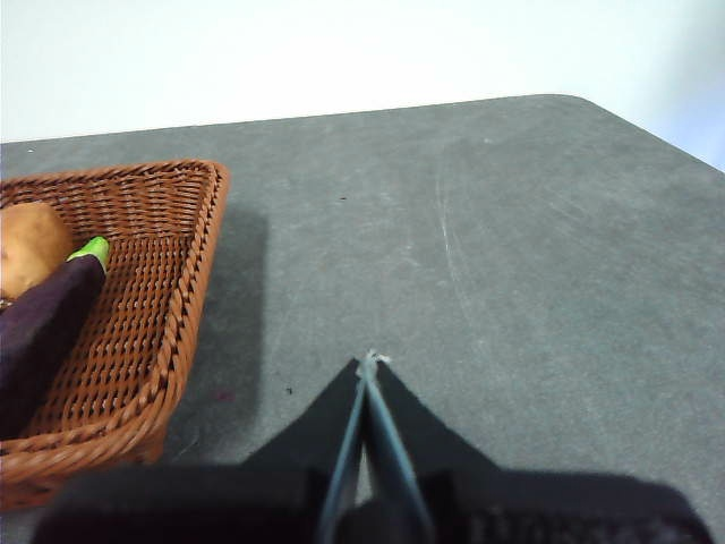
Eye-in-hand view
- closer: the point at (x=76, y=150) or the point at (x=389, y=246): the point at (x=389, y=246)
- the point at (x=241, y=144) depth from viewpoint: 63.7 centimeters
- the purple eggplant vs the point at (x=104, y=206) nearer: the purple eggplant
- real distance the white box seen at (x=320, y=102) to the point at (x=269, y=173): not found
